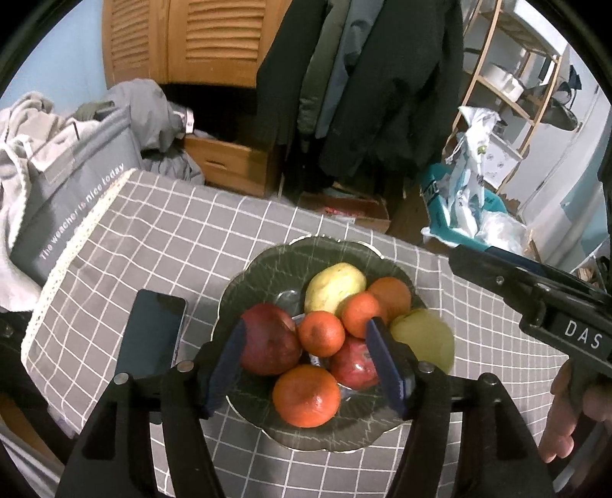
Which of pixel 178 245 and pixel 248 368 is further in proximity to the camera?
pixel 178 245

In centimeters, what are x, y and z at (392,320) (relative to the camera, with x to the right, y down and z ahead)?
(9.0, 7.3, 22.5)

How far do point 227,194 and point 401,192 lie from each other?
56.0 cm

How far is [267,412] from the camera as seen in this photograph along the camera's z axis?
0.667 feet

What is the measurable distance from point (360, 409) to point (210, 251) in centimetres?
27.9

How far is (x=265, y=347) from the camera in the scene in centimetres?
19.7

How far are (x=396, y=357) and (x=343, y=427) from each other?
0.207 meters

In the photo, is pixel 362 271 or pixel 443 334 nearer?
pixel 443 334

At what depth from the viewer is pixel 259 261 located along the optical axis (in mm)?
284

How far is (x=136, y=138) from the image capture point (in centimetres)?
45.8

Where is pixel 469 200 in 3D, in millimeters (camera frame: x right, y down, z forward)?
(422, -131, 495)

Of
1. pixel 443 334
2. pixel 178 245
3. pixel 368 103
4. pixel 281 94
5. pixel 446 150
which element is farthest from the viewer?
pixel 446 150

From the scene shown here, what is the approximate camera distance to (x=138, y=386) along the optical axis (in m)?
0.059

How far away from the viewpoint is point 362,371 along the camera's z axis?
199mm

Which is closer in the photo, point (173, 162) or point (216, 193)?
point (216, 193)

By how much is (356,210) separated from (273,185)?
312 mm

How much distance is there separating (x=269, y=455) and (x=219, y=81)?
2.598 ft

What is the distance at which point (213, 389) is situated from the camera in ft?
0.211

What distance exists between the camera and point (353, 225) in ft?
1.168

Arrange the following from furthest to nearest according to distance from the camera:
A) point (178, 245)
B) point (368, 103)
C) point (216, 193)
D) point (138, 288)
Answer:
point (368, 103) → point (216, 193) → point (178, 245) → point (138, 288)

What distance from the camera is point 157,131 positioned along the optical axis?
48.9cm

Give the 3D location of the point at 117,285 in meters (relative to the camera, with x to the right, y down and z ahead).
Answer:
(-0.255, 0.046, 0.240)

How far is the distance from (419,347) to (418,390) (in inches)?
5.32
